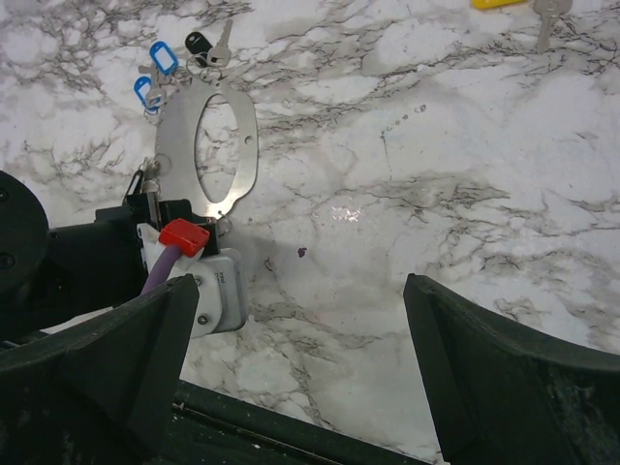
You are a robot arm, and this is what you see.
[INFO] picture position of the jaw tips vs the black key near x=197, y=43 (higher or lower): Lower.
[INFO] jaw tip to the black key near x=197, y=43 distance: 35.9 cm.
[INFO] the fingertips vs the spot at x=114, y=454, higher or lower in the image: Higher.
